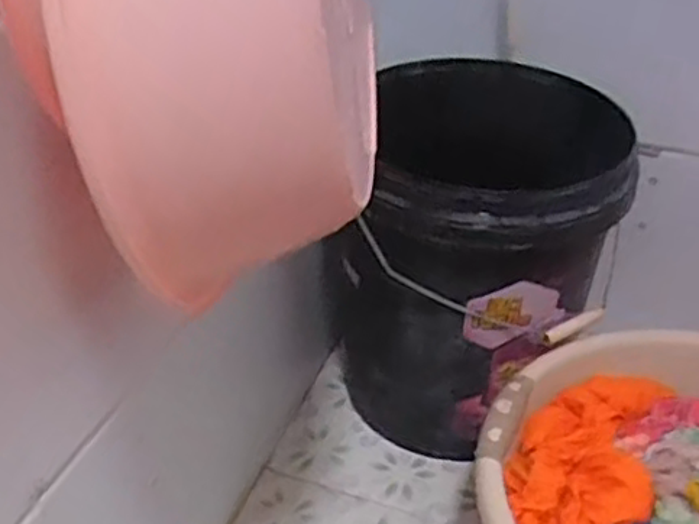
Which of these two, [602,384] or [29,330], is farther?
[602,384]

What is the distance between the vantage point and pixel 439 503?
0.945 metres

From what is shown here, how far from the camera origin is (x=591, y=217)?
78.0 cm

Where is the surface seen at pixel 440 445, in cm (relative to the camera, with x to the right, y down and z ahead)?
(10.7, 21.6, 98.1)

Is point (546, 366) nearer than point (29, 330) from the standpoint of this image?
No

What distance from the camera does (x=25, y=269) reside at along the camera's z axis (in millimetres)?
521

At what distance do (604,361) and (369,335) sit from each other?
25.5 cm

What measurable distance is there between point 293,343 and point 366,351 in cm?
9.9

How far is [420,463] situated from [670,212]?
0.451 metres

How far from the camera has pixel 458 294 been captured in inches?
32.55

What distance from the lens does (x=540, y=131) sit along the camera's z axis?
101.7 cm

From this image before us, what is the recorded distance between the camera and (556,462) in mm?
781

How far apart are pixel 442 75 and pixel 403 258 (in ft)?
0.939

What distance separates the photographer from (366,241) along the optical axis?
0.826 metres

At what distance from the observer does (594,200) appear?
0.771 metres

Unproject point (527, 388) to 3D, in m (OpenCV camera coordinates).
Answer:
(0.178, 0.127, 0.832)

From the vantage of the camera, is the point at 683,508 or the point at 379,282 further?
the point at 379,282

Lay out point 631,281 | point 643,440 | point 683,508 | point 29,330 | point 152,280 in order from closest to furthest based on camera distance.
point 152,280, point 29,330, point 683,508, point 643,440, point 631,281

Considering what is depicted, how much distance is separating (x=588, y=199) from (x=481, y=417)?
285 mm

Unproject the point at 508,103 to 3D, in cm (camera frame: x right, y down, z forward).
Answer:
(19.2, -19.1, 100.4)

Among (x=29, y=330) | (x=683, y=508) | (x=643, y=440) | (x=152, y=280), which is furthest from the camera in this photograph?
(x=643, y=440)

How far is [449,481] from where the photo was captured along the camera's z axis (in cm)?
97.6

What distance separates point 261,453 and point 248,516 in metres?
0.107
